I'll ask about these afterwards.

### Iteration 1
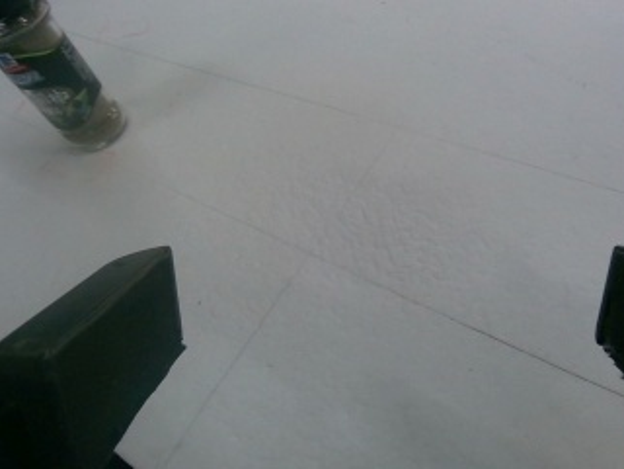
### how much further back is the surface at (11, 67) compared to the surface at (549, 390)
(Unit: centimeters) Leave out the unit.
7.7

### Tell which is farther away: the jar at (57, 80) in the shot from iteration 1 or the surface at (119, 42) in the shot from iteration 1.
surface at (119, 42) in the shot from iteration 1


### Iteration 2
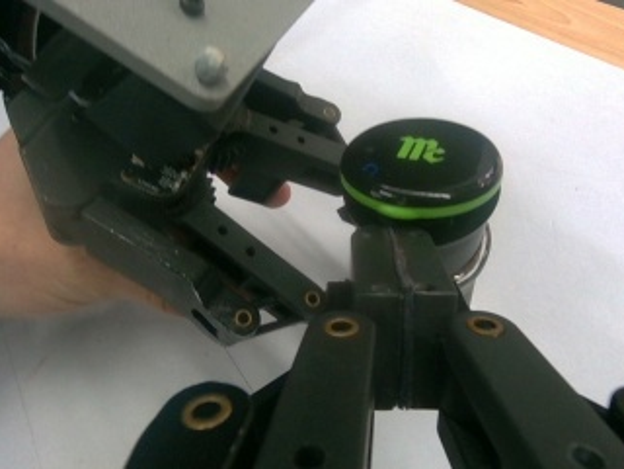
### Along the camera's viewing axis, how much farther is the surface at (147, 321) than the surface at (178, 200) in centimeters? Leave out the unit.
10.6

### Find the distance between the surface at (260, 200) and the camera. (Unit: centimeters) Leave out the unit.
18.3

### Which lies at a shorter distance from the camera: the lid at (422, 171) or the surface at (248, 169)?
lid at (422, 171)

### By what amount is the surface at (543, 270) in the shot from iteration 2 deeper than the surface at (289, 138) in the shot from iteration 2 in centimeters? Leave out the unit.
4.8

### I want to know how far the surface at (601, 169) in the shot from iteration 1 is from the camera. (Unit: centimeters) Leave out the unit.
19.6

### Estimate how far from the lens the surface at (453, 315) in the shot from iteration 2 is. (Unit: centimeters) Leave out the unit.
7.2

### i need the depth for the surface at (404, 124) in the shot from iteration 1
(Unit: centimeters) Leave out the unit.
23.8

